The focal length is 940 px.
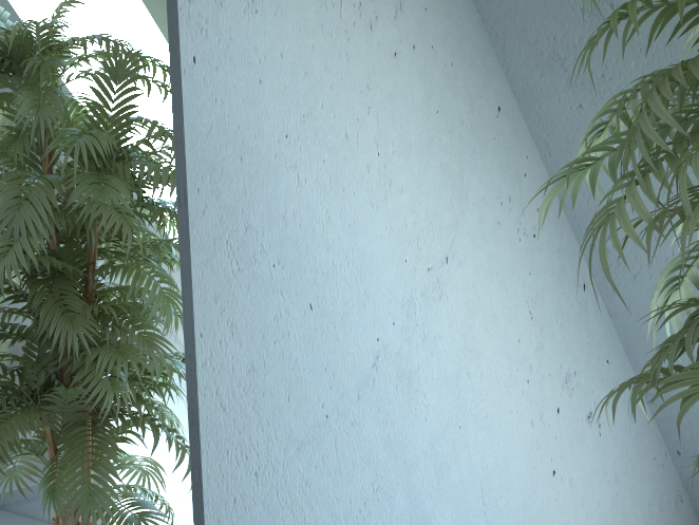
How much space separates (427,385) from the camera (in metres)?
2.13

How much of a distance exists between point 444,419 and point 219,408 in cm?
67

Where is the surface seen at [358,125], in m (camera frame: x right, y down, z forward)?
(0.02, -0.29, 1.99)

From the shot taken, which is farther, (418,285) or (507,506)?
(507,506)

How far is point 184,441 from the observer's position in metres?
1.66

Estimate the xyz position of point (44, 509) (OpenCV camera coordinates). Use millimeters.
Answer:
(-468, 380, 1462)

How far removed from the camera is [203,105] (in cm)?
169

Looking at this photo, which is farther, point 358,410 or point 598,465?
point 598,465

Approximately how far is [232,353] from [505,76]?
3.70ft

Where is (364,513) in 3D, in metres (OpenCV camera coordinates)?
(0.03, 0.53, 1.97)

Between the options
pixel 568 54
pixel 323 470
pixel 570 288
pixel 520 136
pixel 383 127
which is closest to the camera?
pixel 323 470

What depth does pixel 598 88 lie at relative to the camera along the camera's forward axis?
2283 mm

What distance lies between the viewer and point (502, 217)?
238cm

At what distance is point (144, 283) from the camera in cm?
161

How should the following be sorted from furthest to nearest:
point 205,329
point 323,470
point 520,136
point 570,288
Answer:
point 570,288 → point 520,136 → point 323,470 → point 205,329

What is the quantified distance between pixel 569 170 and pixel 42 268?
2.71 feet

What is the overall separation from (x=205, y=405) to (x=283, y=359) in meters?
0.20

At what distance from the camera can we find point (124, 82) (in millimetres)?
1587

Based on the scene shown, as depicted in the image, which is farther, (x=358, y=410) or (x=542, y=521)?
(x=542, y=521)

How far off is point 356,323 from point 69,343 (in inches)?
25.7

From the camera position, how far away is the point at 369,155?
201 centimetres

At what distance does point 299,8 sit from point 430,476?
107cm

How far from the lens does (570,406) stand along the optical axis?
8.51 feet
